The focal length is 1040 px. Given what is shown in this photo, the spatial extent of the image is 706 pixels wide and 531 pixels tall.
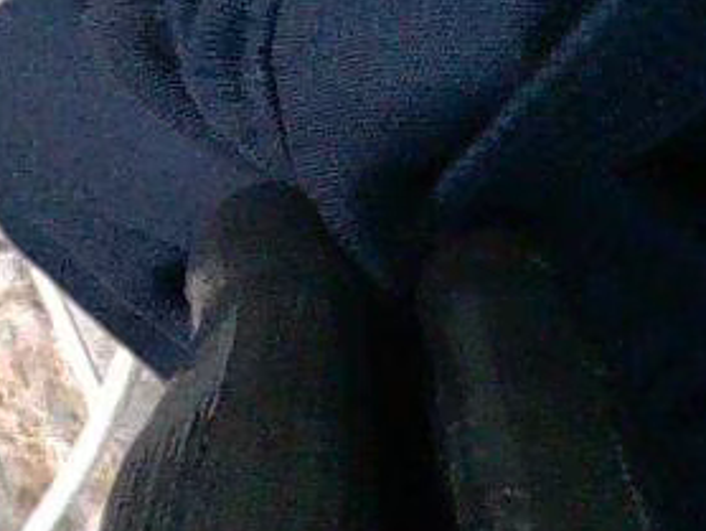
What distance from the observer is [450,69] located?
0.080m

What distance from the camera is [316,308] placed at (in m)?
0.074

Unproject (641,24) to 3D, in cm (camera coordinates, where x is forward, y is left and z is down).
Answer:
(7.4, -2.1, -1.8)

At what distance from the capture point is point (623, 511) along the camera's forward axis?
0.198 ft

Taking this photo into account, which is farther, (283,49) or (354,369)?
(283,49)

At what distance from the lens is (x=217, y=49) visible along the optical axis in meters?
0.111

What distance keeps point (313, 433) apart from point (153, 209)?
0.195 ft

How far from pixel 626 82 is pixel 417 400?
0.029 meters

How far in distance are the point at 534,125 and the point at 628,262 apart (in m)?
0.023

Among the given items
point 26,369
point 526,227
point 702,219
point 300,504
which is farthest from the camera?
point 26,369

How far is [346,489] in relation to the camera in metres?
0.062

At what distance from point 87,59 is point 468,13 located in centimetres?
6.5

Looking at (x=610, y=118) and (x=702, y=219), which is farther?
(x=702, y=219)

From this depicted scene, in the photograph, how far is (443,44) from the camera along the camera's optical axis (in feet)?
0.264

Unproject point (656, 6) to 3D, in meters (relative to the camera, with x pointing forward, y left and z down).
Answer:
(0.073, -0.022, -0.019)

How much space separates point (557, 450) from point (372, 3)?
0.041 metres

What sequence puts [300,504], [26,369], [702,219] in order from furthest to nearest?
[26,369] > [702,219] > [300,504]

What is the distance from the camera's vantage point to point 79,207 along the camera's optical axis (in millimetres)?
124

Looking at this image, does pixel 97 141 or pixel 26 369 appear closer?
pixel 97 141

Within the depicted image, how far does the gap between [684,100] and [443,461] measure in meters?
0.034

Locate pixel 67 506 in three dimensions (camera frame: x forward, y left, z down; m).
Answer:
(0.914, 0.254, 0.213)

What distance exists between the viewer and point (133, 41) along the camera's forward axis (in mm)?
118

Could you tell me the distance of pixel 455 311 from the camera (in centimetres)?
7.3
